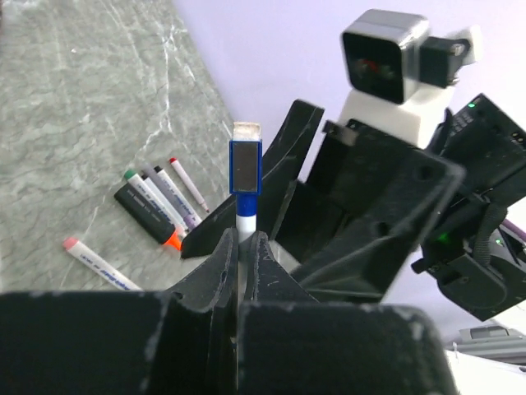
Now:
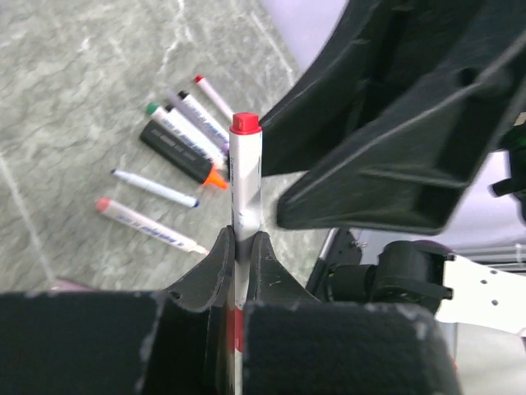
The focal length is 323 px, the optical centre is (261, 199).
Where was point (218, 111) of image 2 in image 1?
[185, 188]
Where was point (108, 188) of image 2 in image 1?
[77, 231]
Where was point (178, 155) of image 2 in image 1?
[146, 214]
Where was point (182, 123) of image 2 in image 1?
[153, 191]
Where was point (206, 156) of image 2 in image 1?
[170, 221]
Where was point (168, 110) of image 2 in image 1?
[144, 178]
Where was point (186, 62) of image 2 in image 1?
[164, 146]
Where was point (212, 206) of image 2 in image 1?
[168, 268]
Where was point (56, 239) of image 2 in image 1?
[18, 266]
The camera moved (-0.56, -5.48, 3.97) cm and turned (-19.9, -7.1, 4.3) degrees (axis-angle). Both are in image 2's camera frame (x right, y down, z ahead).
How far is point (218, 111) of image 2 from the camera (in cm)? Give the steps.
Same point in image 1: (185, 188)
Lens distortion: small
Corrected for the turn = (185, 188) rotated by (19.9, 7.1, -4.3) degrees = (218, 76)
Disparity in y = 76 - 111 = -35 px
Pixels from centre = 76 - 199 = -123 px
Depth = (focal length × move down - pixels from centre × move ahead) / disparity = (323 × (-5.48) - (-123) × 3.97) / (-35) = (-1770.04 - (-488.31)) / (-35) = -1281.73 / (-35) = 36.6 cm
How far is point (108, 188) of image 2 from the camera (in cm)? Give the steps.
Same point in image 1: (77, 231)
Lens distortion: small
Corrected for the turn = (77, 231) rotated by (19.9, 7.1, -4.3) degrees = (123, 130)
Disparity in y = 130 - 188 = -58 px
Pixels from centre = 130 - 199 = -69 px
Depth = (focal length × move down - pixels from centre × move ahead) / disparity = (323 × (-5.48) - (-69) × 3.97) / (-58) = (-1770.04 - (-273.93)) / (-58) = -1496.11 / (-58) = 25.8 cm
